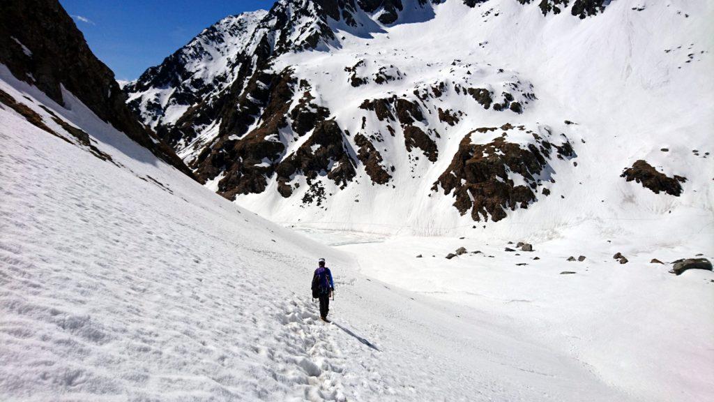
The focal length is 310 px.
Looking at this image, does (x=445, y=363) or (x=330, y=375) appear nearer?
(x=330, y=375)

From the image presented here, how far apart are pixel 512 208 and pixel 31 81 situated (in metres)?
74.7

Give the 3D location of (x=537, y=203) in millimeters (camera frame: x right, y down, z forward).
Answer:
(37778, 510, 65625)

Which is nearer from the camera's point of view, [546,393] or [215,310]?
[215,310]

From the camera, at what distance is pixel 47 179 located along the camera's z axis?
1087 cm

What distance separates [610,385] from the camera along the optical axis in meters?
18.0

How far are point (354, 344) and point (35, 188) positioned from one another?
36.1 feet

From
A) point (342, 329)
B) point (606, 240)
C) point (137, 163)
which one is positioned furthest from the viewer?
point (606, 240)

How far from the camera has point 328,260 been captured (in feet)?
111

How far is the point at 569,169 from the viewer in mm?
71000

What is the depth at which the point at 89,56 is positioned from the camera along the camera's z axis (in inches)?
1655

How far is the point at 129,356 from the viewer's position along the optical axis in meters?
4.72

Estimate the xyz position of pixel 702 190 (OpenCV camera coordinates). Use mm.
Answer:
(63891, -1999, 58125)

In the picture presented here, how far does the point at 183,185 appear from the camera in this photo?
33531 mm

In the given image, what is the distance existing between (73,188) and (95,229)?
4.04 meters

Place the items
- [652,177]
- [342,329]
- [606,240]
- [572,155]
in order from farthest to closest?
[572,155]
[652,177]
[606,240]
[342,329]

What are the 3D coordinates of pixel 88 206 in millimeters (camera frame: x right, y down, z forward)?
(-9236, 204, 10828)

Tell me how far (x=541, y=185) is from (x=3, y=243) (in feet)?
258

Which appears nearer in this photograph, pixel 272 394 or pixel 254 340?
pixel 272 394

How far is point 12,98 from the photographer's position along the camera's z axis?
21641 millimetres

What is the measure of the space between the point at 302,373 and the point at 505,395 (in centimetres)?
855

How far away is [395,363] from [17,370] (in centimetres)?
888

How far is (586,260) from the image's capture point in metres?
41.1
